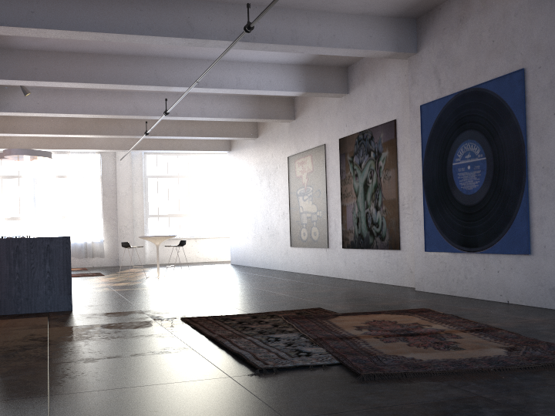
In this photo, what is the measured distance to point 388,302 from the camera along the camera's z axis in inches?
337

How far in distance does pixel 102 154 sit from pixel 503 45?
16622 mm

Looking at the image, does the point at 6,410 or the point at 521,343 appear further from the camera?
the point at 521,343

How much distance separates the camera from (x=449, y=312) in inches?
289

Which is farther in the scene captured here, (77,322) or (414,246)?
(414,246)

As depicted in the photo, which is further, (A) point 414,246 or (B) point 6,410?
(A) point 414,246

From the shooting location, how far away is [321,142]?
1405 centimetres

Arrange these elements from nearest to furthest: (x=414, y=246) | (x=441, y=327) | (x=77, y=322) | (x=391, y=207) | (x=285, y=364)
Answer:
(x=285, y=364)
(x=441, y=327)
(x=77, y=322)
(x=414, y=246)
(x=391, y=207)

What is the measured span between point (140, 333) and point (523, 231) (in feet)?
14.4

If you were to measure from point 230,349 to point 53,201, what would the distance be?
58.8 feet

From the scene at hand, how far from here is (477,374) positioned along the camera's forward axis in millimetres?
4196

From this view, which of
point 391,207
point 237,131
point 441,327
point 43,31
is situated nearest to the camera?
point 441,327

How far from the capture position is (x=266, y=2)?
9103 mm

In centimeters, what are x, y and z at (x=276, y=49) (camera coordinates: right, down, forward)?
(-2, -220, 956)

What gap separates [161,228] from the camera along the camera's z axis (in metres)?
23.2

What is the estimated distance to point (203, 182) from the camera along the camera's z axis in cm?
2375

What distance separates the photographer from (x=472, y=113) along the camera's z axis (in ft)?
28.4

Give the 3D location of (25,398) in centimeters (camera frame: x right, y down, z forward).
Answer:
(-146, 111, 397)

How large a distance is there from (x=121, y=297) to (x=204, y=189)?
44.0 feet

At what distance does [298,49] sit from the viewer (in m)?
9.59

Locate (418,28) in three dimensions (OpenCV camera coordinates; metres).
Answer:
(2.04, -2.60, 9.93)

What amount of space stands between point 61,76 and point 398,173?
5665 millimetres

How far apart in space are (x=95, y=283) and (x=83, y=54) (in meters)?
5.02
